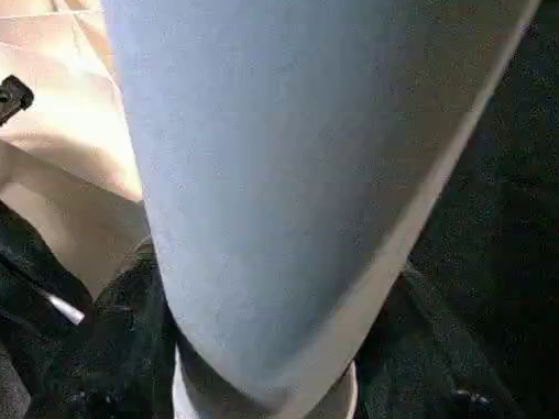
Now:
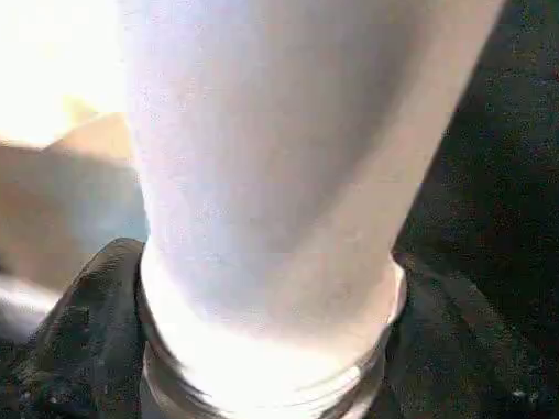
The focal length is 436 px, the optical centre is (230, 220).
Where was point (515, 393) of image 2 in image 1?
on the gripper
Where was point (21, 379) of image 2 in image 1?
on the gripper
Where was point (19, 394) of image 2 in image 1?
on the gripper
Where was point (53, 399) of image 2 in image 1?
on the gripper
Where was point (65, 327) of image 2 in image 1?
on the gripper
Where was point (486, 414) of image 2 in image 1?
on the gripper
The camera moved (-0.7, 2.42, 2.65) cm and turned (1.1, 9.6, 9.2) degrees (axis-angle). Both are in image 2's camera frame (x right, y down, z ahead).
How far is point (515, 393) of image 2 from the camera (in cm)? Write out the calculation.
Same point in image 1: it moves with the camera, so can't triangulate
Depth ≈ 5.8 cm
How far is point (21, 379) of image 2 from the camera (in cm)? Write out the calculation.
Same point in image 1: it moves with the camera, so can't triangulate
Depth ≈ 5.9 cm
